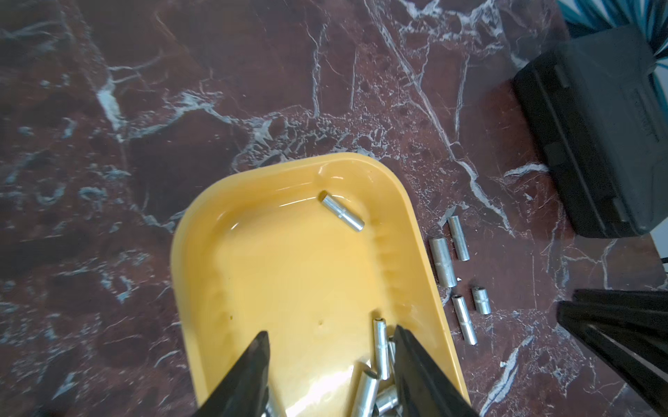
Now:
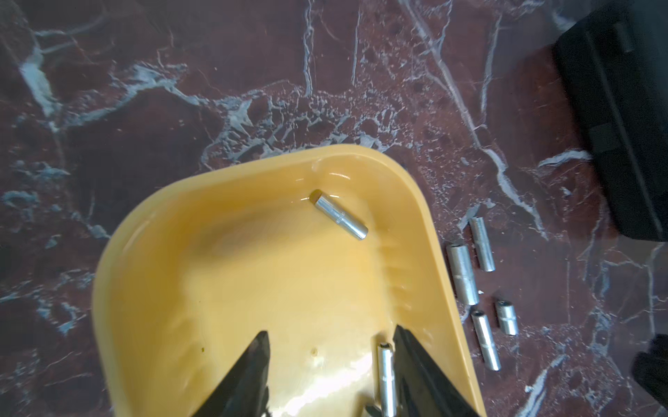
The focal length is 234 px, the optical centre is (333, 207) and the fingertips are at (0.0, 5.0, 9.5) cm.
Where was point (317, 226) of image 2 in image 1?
[324, 218]
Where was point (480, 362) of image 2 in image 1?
[460, 340]
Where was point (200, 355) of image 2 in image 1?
[229, 322]
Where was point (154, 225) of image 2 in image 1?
[201, 214]
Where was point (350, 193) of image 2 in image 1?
[350, 193]
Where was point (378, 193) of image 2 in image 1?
[372, 193]
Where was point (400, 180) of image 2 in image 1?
[389, 181]
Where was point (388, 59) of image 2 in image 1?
[379, 89]
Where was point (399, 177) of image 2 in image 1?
[388, 177]
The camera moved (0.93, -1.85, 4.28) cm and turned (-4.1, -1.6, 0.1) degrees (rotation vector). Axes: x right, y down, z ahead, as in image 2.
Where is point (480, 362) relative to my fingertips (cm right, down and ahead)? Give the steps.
Same point in image 1: (460, 340)
Lens distortion: small
With the camera's turn undone = (460, 340) rotated by (4.1, 1.6, -0.1) degrees = (464, 320)
Parallax in y = 320 - 362 = -42 px
Pixels from centre = 320 - 207 = 113 px
Depth = (focal length * move down - pixels from centre * move ahead) / parallax = (234 * (-1.85) - 113 * 4.28) / (-42) = (-432.9 - 483.64) / (-42) = -916.54 / (-42) = 21.8 cm
Right of the camera ~ 13.8 cm
Down from the camera ~ 13.6 cm
Offset = (right, down, depth) - fingertips = (13.8, 13.6, 21.8) - (0.0, 5.0, 9.5) = (13.8, 8.6, 12.3) cm
Is that point where the fingertips would close? no
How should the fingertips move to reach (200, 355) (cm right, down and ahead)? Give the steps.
Same point in image 1: (229, 322)
Lens distortion: small
With the camera's turn undone = (229, 322) rotated by (4.1, 1.6, -0.1) degrees = (240, 301)
Parallax in y = 301 - 355 = -54 px
Pixels from centre = 301 - 207 = 94 px
Depth = (focal length * move down - pixels from centre * move ahead) / parallax = (234 * (-1.85) - 94 * 4.28) / (-54) = (-432.9 - 402.32) / (-54) = -835.22 / (-54) = 15.5 cm
Right of the camera ~ -8.8 cm
Down from the camera ~ 9.2 cm
Offset = (right, down, depth) - fingertips = (-8.8, 9.2, 15.5) - (0.0, 5.0, 9.5) = (-8.8, 4.2, 6.0) cm
Is that point where the fingertips would close? no
